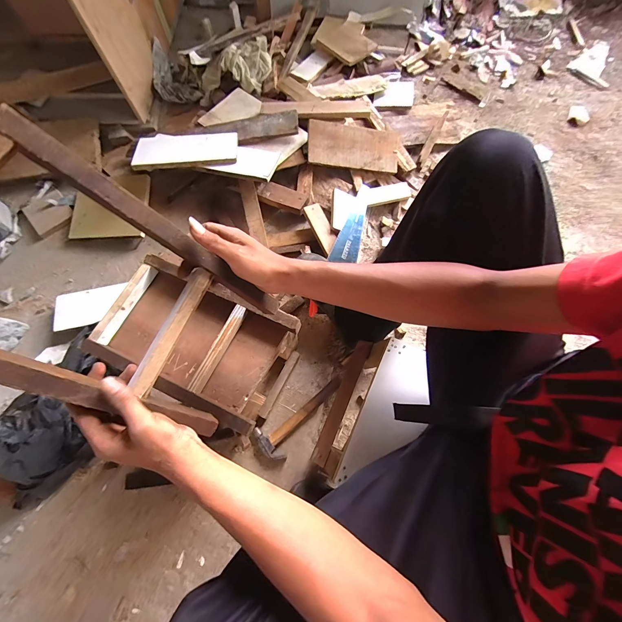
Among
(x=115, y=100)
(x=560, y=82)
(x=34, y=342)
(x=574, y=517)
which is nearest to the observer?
(x=574, y=517)

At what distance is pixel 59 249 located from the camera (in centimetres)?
84.9

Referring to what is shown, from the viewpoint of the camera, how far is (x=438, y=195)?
1.316 feet

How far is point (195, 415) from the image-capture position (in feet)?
1.235

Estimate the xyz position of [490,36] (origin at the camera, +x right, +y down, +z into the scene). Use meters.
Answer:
(0.736, -1.123, 1.201)

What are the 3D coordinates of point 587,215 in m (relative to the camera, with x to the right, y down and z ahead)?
(0.888, -0.306, 0.945)

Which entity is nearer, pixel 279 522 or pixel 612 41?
pixel 279 522

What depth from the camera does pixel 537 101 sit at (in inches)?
43.34

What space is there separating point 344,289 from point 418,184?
766 millimetres

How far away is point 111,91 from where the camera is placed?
100.2 cm

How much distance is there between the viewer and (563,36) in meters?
1.215

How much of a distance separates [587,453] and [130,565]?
0.813m

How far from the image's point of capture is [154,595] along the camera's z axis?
58.7 cm

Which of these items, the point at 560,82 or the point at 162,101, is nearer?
the point at 162,101

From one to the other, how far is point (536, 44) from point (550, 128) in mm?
443

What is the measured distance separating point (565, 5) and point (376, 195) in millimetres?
1319

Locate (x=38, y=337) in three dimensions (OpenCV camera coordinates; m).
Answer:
(-0.709, 0.069, 0.764)

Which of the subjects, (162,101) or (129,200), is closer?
(129,200)

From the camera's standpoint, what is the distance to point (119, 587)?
23.28 inches

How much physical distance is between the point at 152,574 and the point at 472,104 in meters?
1.664

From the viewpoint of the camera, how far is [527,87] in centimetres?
111.4

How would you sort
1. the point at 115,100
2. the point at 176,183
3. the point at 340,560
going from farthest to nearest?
the point at 115,100 → the point at 176,183 → the point at 340,560

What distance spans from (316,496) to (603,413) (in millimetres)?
565
